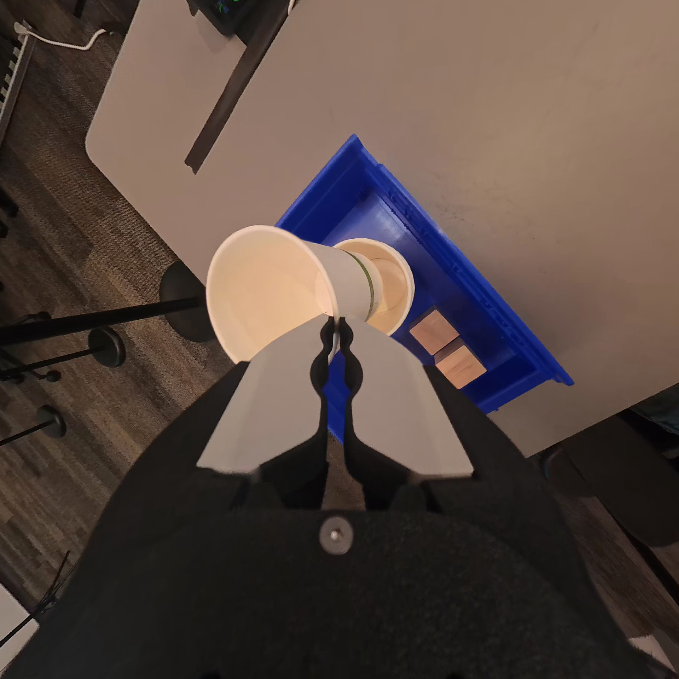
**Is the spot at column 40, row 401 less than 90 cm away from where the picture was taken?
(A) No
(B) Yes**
(A)

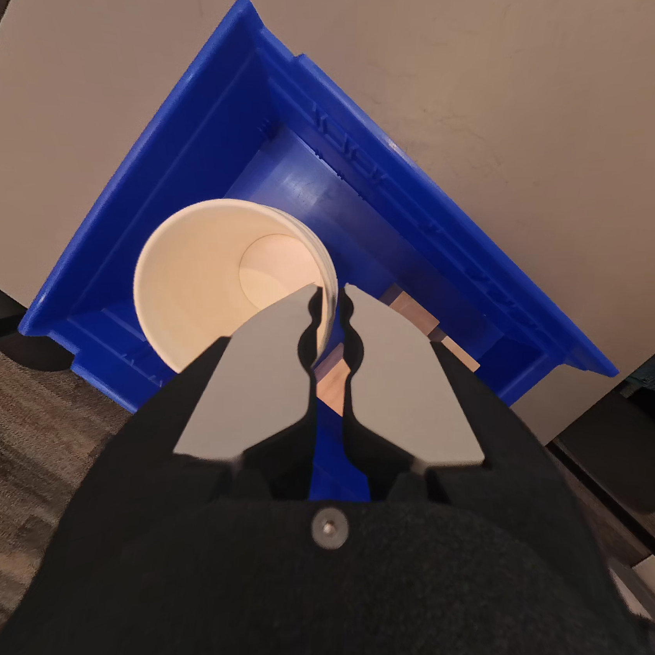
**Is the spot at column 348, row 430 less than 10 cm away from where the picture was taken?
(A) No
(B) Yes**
(B)

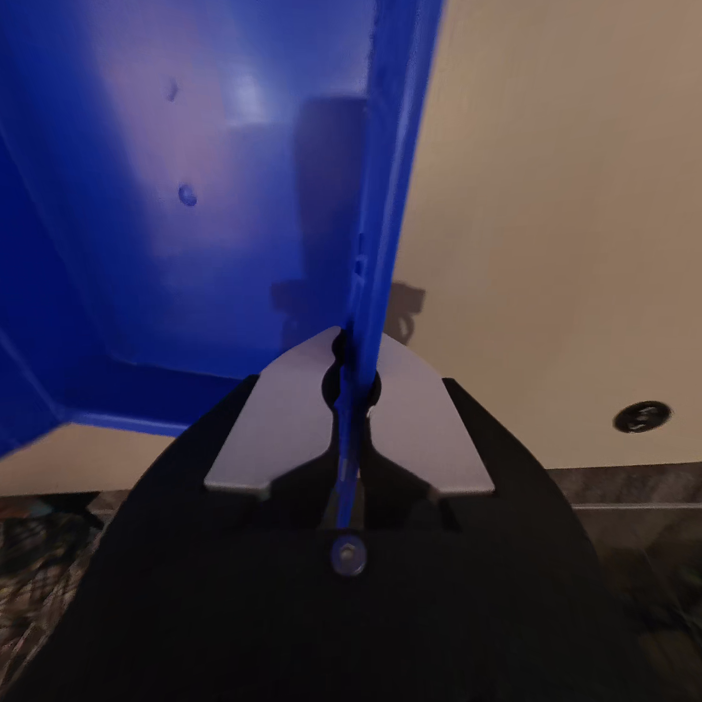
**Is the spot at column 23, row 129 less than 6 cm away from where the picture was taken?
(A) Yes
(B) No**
(B)

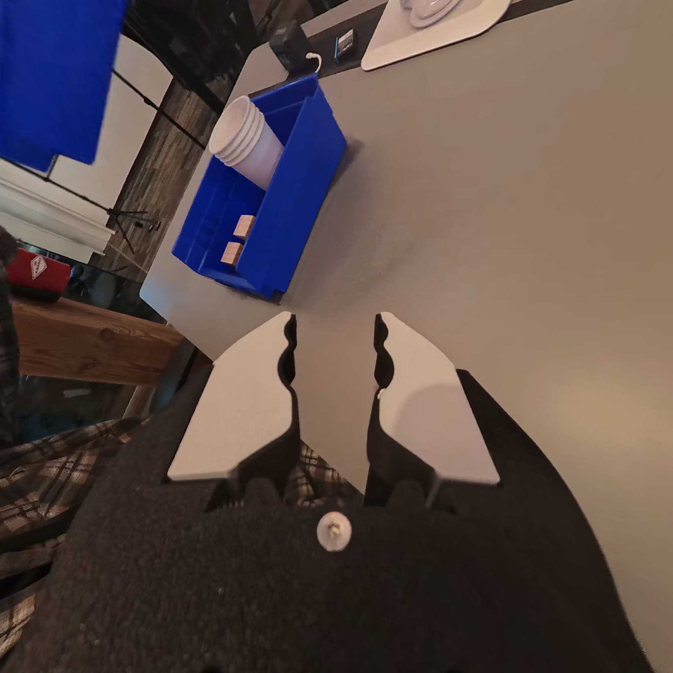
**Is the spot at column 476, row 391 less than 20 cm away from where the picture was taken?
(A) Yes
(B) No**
(A)

